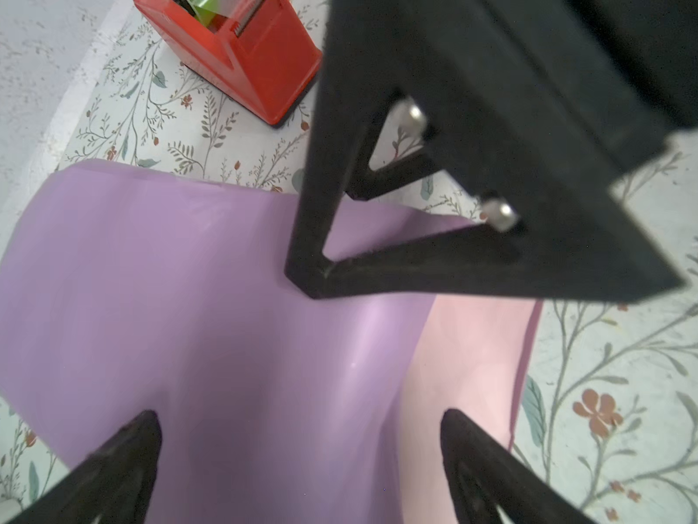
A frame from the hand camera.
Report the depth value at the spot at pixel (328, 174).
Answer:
0.067 metres.
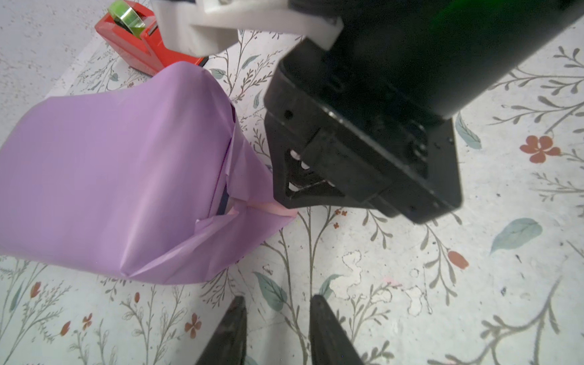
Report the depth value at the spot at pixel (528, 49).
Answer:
0.051 metres.
